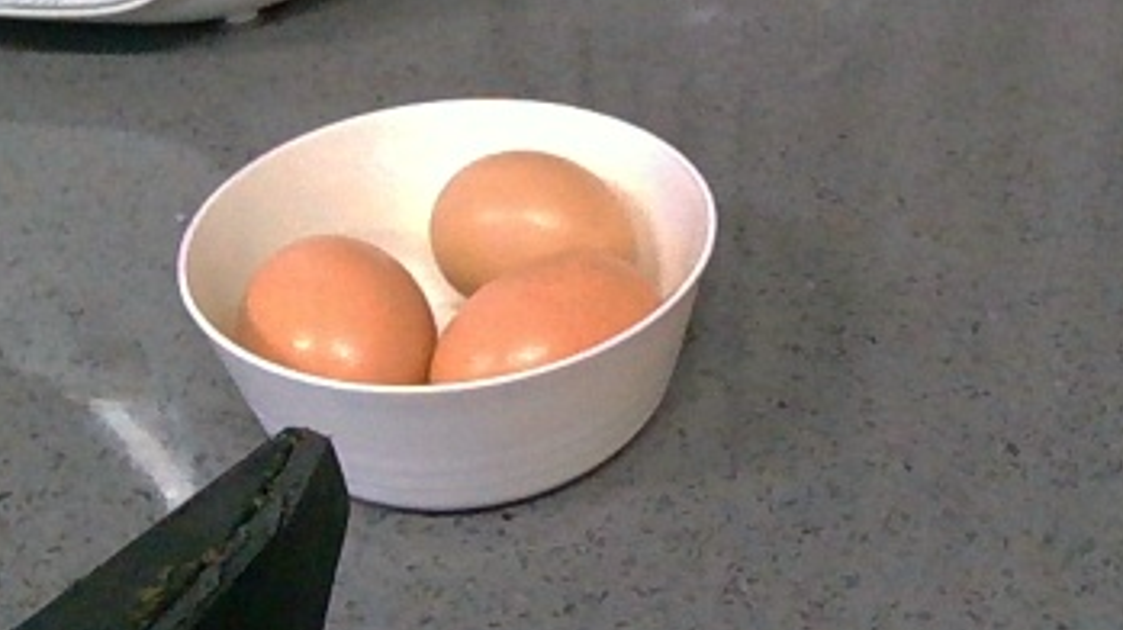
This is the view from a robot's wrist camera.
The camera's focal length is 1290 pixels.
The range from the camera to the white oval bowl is 33.3 cm.
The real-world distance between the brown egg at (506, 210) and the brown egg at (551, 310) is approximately 4.9 cm.
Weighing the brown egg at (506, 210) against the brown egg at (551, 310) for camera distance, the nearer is the brown egg at (551, 310).
